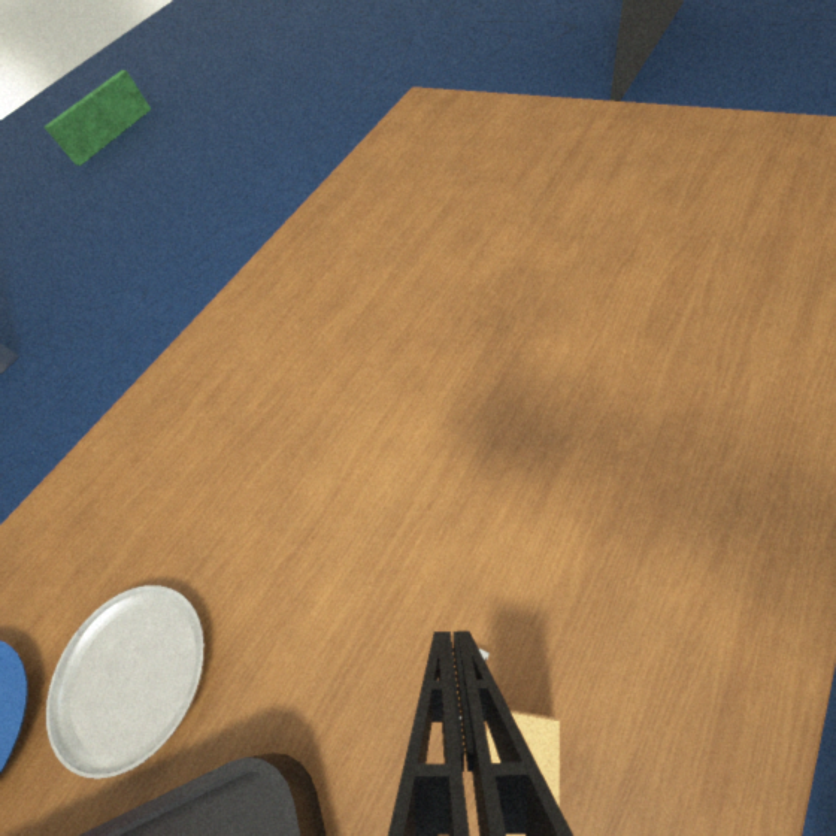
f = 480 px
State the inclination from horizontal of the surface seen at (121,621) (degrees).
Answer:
~1°
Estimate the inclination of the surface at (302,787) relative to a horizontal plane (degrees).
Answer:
~90°
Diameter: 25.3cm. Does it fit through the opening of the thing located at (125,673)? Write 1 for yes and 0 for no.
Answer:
0
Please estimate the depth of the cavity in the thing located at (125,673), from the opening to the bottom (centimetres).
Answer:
~1.0cm
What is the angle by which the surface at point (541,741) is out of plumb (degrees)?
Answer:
~90°
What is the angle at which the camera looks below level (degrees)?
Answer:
~57°
